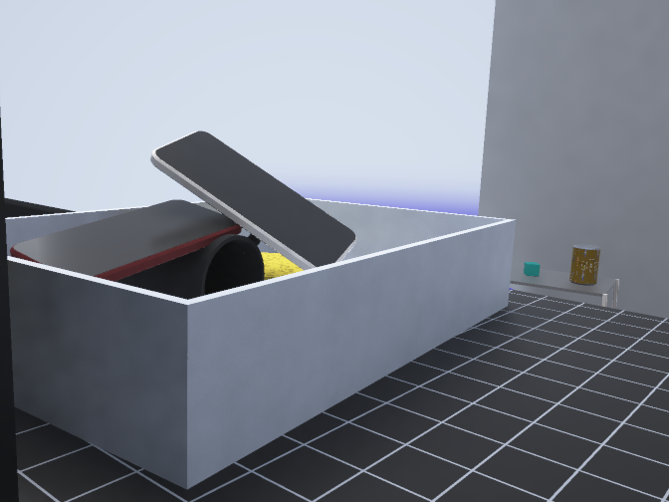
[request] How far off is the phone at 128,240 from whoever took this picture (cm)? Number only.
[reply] 41.2
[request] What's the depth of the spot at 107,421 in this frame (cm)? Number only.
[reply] 27.6
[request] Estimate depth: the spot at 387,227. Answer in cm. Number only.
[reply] 61.6
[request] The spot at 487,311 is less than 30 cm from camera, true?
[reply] Nope.
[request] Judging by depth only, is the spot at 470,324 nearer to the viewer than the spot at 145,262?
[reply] Nope.
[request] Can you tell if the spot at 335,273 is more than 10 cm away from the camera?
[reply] Yep.
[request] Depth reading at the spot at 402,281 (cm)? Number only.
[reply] 38.9
